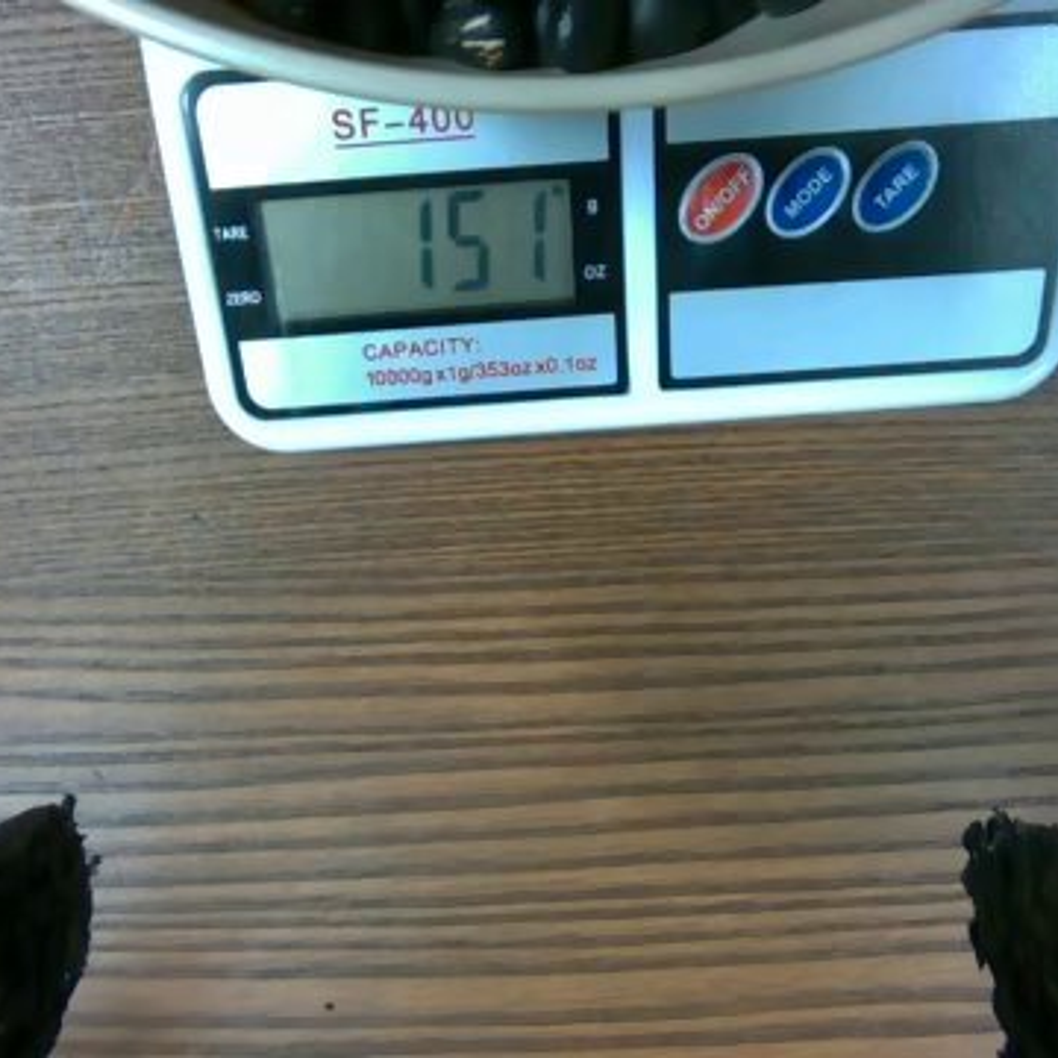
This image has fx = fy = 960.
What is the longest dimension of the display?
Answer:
0.050 meters.
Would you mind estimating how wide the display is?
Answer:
0.019 meters.
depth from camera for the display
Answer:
0.157 meters.
